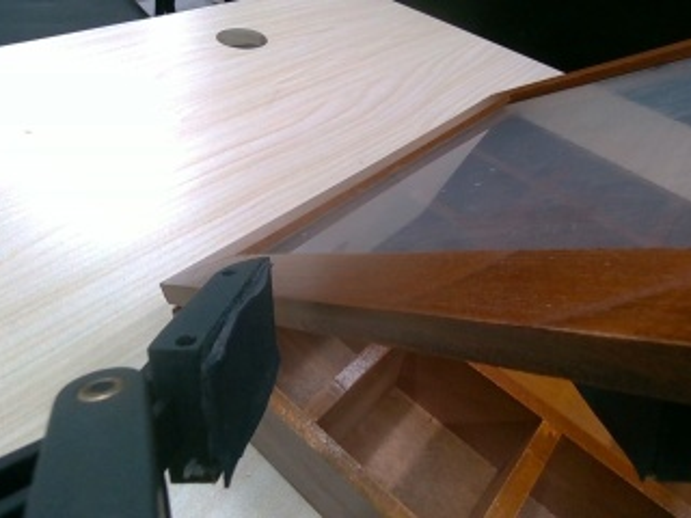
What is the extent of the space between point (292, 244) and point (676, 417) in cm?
15.8

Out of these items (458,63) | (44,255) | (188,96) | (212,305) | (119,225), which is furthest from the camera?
(458,63)

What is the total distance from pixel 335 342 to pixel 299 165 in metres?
0.153

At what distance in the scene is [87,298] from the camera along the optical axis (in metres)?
0.241

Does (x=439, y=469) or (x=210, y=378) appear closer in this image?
(x=210, y=378)

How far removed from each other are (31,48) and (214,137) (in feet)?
0.667

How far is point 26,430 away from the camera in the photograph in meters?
0.194

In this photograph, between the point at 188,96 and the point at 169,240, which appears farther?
the point at 188,96

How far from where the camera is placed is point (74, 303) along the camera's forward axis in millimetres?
239

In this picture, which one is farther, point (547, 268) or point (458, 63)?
point (458, 63)

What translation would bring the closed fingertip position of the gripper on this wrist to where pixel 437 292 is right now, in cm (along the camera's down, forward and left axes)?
(-0.1, -2.8, -0.1)

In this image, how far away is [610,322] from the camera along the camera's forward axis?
6.0 cm

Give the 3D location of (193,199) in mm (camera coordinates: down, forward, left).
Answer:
(-37, 301, 95)

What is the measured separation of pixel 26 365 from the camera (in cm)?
21.3

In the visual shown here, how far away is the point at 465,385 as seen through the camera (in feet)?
0.607

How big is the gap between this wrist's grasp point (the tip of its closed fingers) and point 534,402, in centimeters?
8.8

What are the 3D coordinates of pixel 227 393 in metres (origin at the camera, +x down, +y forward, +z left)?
(0.022, 0.076, 0.019)

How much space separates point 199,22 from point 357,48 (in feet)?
0.542

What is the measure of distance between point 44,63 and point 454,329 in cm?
45.1

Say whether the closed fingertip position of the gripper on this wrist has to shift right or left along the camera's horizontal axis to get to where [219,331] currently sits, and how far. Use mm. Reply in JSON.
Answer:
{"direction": "left", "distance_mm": 36}

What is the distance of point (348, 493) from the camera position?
14.6 centimetres

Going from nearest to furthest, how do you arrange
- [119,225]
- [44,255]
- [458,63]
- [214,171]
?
1. [44,255]
2. [119,225]
3. [214,171]
4. [458,63]

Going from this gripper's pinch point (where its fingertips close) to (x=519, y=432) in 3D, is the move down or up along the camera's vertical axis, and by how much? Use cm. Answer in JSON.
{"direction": "down", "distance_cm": 5.9}

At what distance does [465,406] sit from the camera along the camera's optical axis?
0.191 metres

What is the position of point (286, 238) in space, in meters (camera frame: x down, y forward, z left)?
(-0.009, 0.206, 0.025)

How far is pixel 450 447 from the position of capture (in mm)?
202

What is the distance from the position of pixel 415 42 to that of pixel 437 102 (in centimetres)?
13.7
